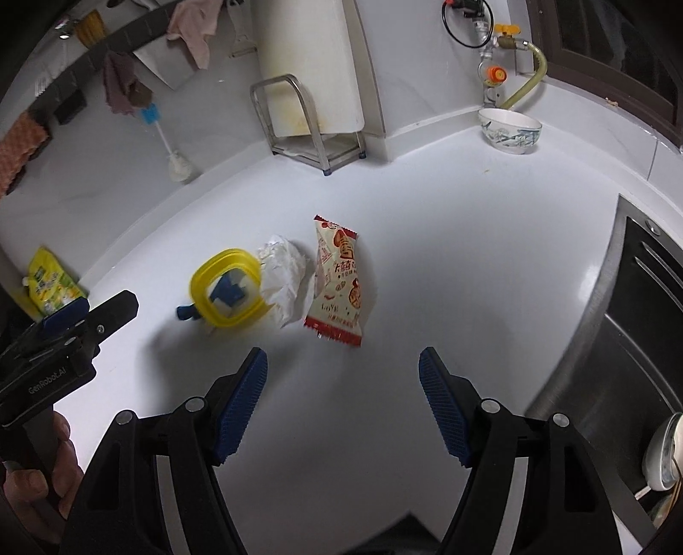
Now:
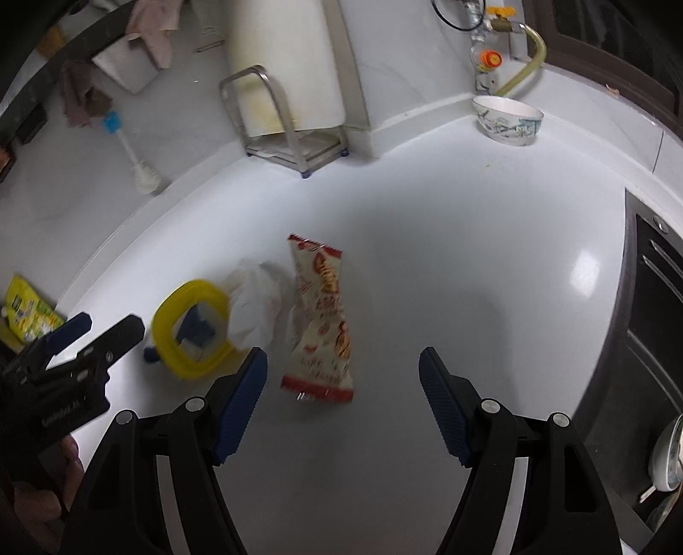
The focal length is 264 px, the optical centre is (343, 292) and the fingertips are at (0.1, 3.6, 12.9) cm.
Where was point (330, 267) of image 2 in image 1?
[347, 241]
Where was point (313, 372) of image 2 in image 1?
[330, 315]
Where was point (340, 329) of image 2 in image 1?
[353, 285]
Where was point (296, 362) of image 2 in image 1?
[317, 306]
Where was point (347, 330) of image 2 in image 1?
[358, 286]
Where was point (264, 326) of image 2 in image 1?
[290, 286]
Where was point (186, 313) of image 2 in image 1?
[220, 277]
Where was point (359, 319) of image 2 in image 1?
[369, 298]
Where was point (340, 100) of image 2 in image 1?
[360, 108]
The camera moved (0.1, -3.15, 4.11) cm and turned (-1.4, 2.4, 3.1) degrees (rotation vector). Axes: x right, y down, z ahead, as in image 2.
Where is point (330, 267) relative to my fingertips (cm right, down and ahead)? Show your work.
In image 1: (347, 241)
Lens distortion: small
Without the rotation = (347, 241) rotated by (1.4, -2.4, -3.1) degrees = (333, 234)
Shift in y = 234 − 267 = -33 px
Pixels from centre = 234 − 292 = -58 px
Depth = (focal length × move down − pixels from centre × move ahead) / shift = (264 × (-3.15) − (-58) × 4.11) / (-33) = (-831.6 − (-238.38)) / (-33) = -593.22 / (-33) = 18.0 cm
Right of the camera = (x − centre x) × depth / focal length = (330 − 343) × 18.0 / 264 = -0.9 cm
Down from the camera = (y − centre y) × depth / focal length = (267 − 292) × 18.0 / 264 = -1.7 cm
Offset = (right, down, depth) − fingertips = (-0.9, -1.7, 18.0) − (0.1, 3.6, 12.9) = (-1.0, -5.3, 5.1) cm
Would the fingertips close on that exact spot? no
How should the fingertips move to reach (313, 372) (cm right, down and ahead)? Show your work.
In image 1: (330, 315)
Lens distortion: small
Without the rotation = (330, 315) rotated by (1.4, -2.4, -3.1) degrees = (320, 310)
Shift in y = 310 − 372 = -62 px
Pixels from centre = 310 − 292 = 18 px
Depth = (focal length × move down − pixels from centre × move ahead) / shift = (264 × (-3.15) − 18 × 4.11) / (-62) = (-831.6 − 73.98) / (-62) = -905.58 / (-62) = 14.6 cm
Right of the camera ≈ -1.7 cm
Down from the camera ≈ 4.7 cm
Offset = (right, down, depth) − fingertips = (-1.7, 4.7, 14.6) − (0.1, 3.6, 12.9) = (-1.8, 1.1, 1.7) cm
Would the fingertips close on that exact spot? maybe
